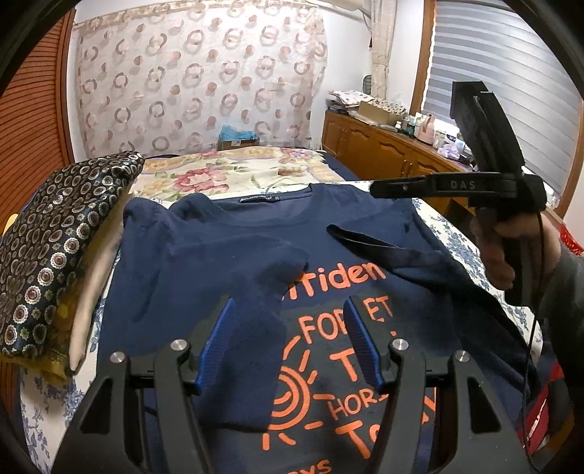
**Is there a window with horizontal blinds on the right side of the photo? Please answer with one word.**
Yes

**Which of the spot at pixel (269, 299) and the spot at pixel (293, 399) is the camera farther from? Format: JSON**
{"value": "spot at pixel (269, 299)"}

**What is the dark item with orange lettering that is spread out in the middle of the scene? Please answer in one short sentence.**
It is a navy garment with orange printed text.

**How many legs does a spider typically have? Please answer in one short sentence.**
A spider typically has eight legs.

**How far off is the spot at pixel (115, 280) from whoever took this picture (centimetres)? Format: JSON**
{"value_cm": 16.5}

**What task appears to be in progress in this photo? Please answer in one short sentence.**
Clothing appears to be being handled or arranged on a bed, possibly for folding.

